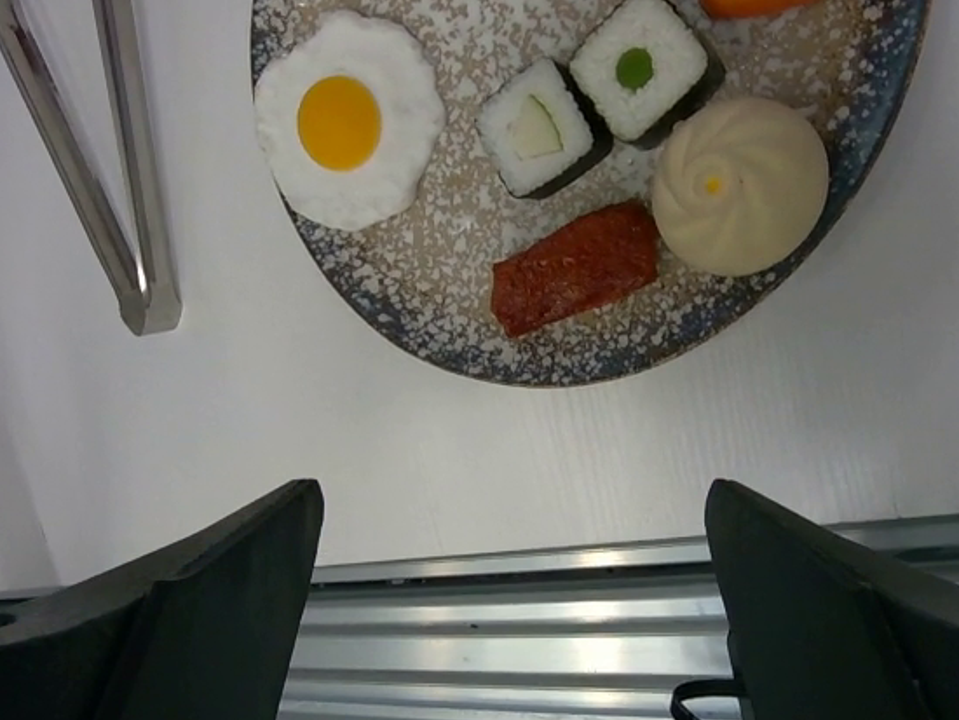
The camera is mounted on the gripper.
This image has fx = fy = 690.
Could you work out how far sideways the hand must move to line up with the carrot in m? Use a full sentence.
The sideways correction needed to align the end effector with the carrot is 0.073 m to the right.
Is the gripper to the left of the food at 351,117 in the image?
no
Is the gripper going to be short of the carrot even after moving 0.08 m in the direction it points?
yes
